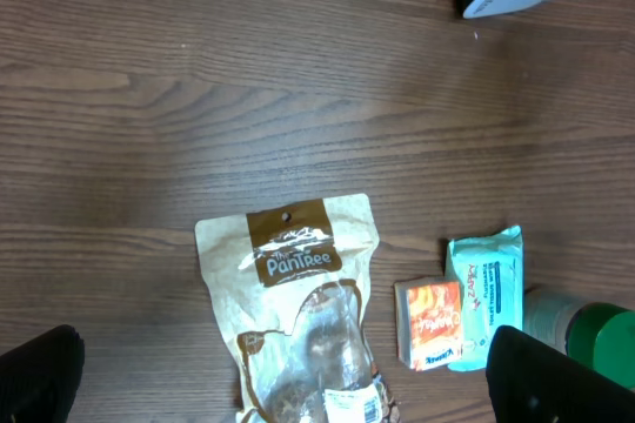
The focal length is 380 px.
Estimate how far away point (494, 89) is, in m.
0.367
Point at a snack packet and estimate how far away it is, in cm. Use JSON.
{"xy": [286, 254], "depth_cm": 31.0}
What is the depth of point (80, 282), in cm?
30.2
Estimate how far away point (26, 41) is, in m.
0.287
